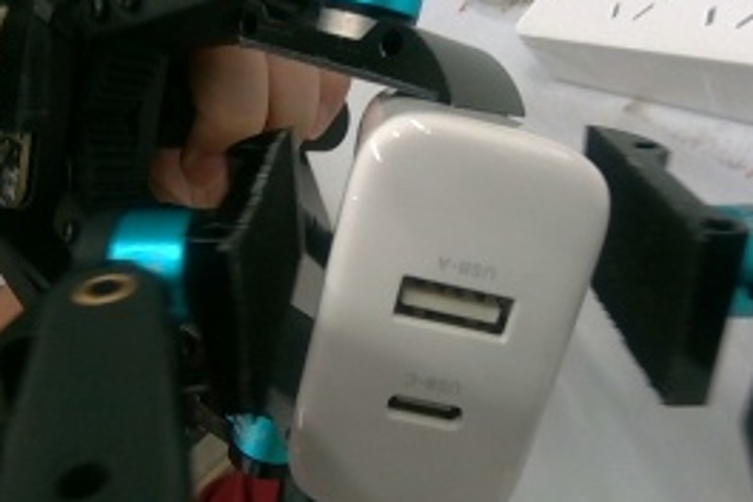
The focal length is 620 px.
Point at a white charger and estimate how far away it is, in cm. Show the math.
Location: (477, 203)
Edge pixels: (324, 290), (562, 348)
Span in the image = √((562 - 324)² + (348 - 290)²) = 245 px
Physical span ≈ 3.3 cm
Depth = focal length × physical span / span in the image = 620 × 3.3 / 245 = 8.4 cm
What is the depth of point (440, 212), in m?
0.078
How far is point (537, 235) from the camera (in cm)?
7.9
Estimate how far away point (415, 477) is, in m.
0.087
